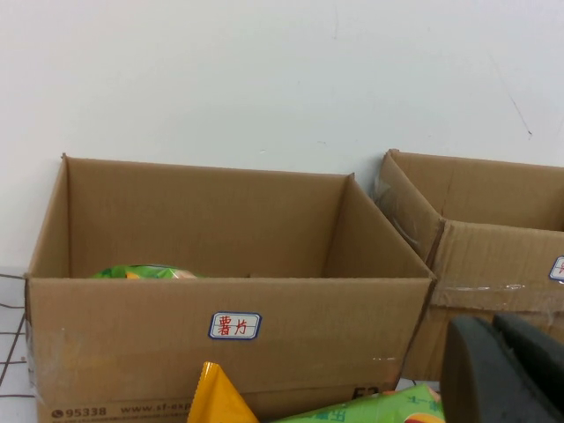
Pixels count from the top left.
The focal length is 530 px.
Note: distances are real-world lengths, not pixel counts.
The estimated distance from the spot at (111, 315) to the spot at (379, 320) is 21.3 centimeters.
In camera coordinates, the spot at (63, 286) has a depth of 35.4 centimeters.
The direct distance between the spot at (63, 286) and the spot at (441, 183) works out to 44.5 centimeters.
